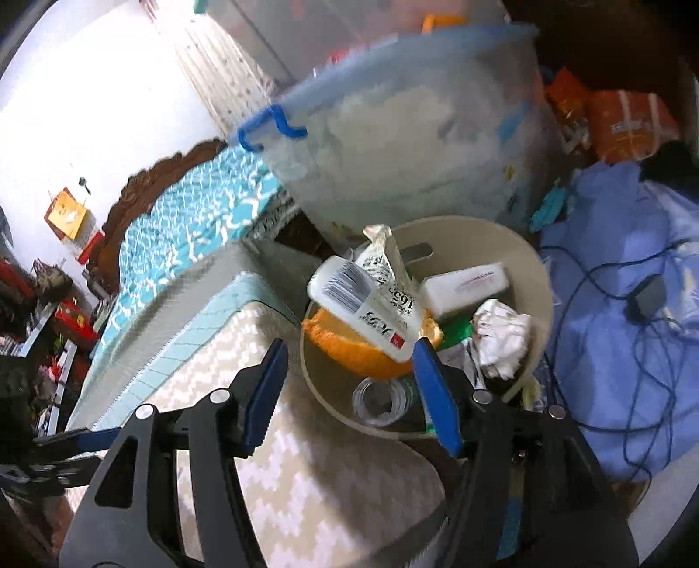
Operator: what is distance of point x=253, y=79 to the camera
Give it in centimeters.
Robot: 115.8 centimetres
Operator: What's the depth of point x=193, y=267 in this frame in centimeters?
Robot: 49.5 centimetres
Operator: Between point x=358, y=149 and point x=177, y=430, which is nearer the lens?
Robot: point x=177, y=430
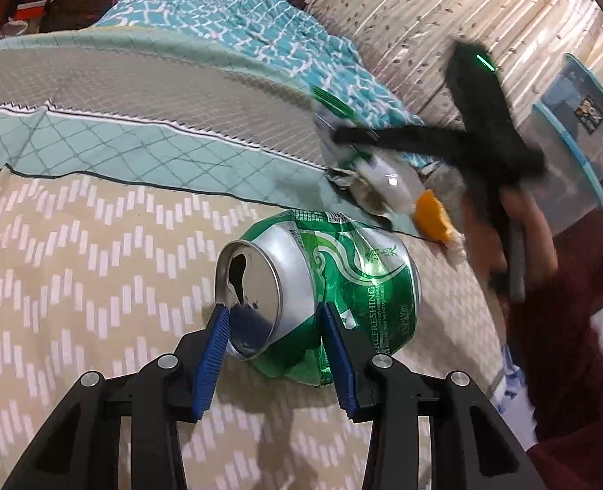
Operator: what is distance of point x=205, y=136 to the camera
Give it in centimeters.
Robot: 23.4 centimetres
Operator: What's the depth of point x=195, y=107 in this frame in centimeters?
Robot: 25.7 centimetres
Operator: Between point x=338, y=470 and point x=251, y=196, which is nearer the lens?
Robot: point x=338, y=470
